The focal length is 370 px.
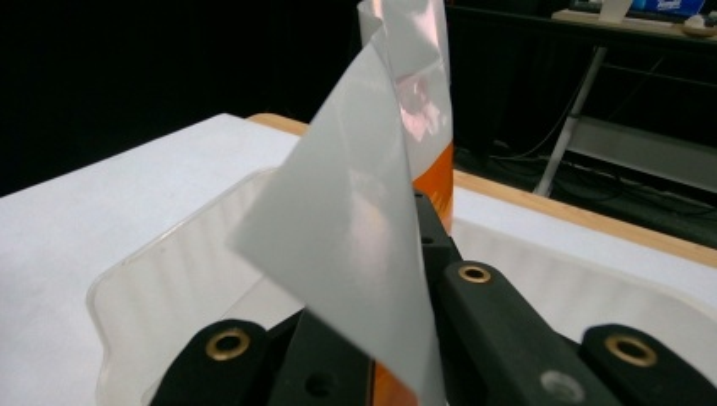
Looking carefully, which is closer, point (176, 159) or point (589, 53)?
point (176, 159)

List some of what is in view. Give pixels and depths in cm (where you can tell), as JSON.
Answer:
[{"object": "packet", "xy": [372, 229]}, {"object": "bin", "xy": [168, 271], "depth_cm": 17.4}]

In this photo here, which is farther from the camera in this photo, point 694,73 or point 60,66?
point 694,73

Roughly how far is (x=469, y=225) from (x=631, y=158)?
156.5 centimetres

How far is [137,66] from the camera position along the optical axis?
101.8cm

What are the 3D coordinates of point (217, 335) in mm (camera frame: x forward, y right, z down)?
(61, -23, 22)

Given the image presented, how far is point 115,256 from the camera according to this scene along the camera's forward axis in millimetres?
280

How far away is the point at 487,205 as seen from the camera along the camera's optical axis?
1.202ft

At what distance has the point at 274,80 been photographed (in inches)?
56.16

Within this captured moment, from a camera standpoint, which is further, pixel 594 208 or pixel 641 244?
pixel 594 208

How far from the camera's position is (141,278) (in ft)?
0.53

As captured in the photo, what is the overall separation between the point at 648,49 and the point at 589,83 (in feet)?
1.87

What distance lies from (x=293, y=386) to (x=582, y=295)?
172mm

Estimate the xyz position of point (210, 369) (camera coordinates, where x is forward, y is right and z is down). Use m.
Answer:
(0.054, -0.022, 0.025)

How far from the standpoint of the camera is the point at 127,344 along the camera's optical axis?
0.16m

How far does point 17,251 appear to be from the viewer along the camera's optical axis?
0.28m

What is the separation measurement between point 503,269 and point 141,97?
1163 mm

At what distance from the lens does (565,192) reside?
172.7 centimetres
